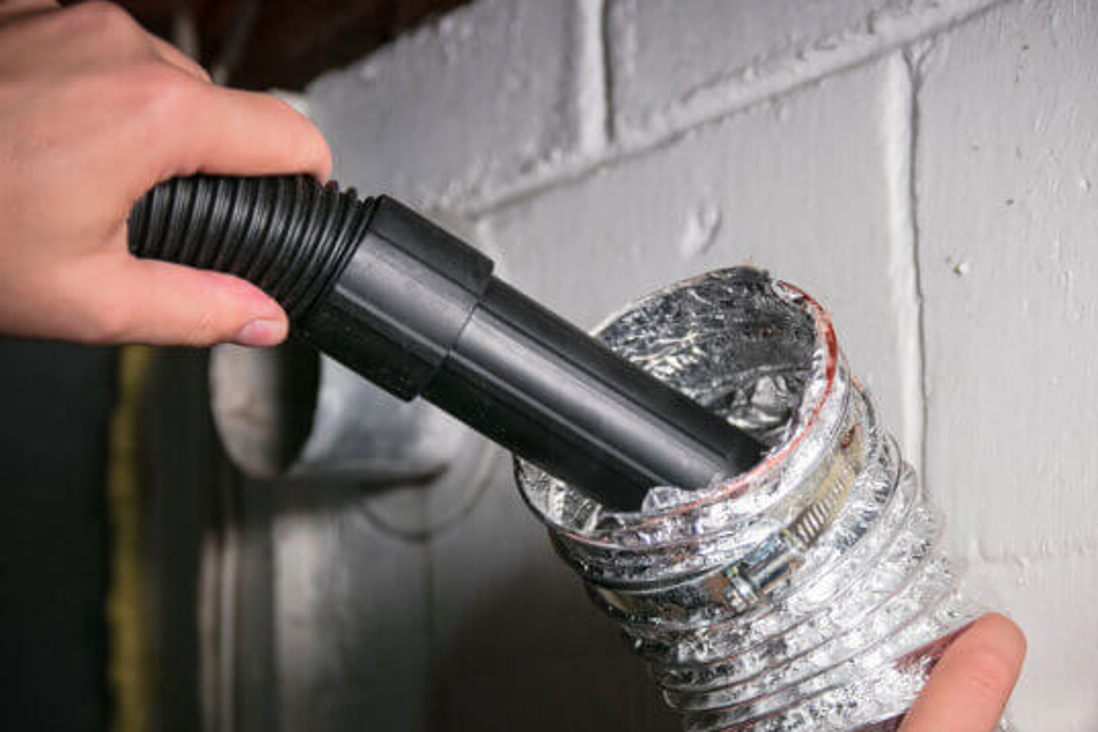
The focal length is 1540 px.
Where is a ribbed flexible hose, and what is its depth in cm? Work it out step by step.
Location: (254, 232)
Edges: (129, 217), (356, 242)
Size in pixels = sqrt((356 - 129)^2 + (242 - 217)^2) = 228 px
True size: about 7.0 cm
Depth = focal length * true size / size in pixels = 1540 * 7.0 / 228 = 47.3 cm
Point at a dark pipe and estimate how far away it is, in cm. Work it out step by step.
Location: (442, 330)
Edges: (154, 189), (743, 471)
Size in pixels = sqrt((743 - 154)^2 + (471 - 189)^2) = 653 px
True size: about 20.8 cm
Depth = focal length * true size / size in pixels = 1540 * 20.8 / 653 = 49.1 cm
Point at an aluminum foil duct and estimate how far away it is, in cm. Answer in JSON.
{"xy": [773, 555], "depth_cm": 49.6}
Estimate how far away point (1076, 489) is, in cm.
57.6
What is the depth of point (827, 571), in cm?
50.6
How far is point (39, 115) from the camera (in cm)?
43.6
